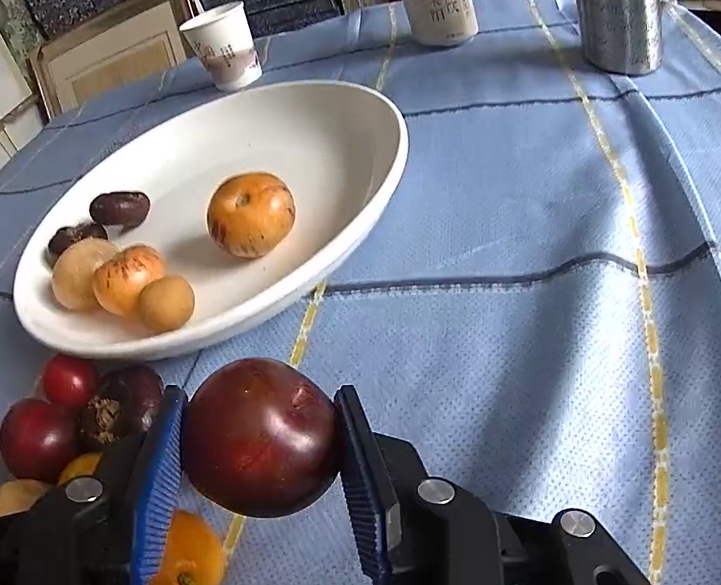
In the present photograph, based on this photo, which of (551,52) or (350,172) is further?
(551,52)

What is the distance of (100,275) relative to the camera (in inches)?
8.56

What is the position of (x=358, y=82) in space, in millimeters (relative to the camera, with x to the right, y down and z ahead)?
(3, -182, 396)

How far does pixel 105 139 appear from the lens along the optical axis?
48.5 cm

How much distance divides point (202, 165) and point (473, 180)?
0.204 meters

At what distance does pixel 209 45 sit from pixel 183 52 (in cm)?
92.0

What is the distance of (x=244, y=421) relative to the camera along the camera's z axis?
101 mm

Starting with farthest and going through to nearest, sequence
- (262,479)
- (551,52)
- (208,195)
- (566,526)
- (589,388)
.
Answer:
(551,52)
(208,195)
(589,388)
(262,479)
(566,526)

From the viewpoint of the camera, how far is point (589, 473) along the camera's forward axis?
5.44 inches

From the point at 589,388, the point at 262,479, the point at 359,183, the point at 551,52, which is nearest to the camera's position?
the point at 262,479

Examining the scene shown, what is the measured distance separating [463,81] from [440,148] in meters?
0.099

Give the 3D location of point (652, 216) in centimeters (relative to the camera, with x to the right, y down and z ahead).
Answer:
(14.9, -3.5, 20.9)

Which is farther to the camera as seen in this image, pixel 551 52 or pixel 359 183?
pixel 551 52

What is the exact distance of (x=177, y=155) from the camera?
35.4 centimetres

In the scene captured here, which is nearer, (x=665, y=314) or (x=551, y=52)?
(x=665, y=314)

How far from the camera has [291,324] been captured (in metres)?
0.222

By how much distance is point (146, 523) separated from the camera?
0.068 m

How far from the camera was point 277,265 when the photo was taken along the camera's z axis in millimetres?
241

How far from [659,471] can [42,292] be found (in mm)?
324

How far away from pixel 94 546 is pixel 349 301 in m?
0.171

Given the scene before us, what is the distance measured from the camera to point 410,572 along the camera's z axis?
6.7 centimetres

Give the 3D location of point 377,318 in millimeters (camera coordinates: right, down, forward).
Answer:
(8, 11, 213)

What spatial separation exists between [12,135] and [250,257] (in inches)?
60.85
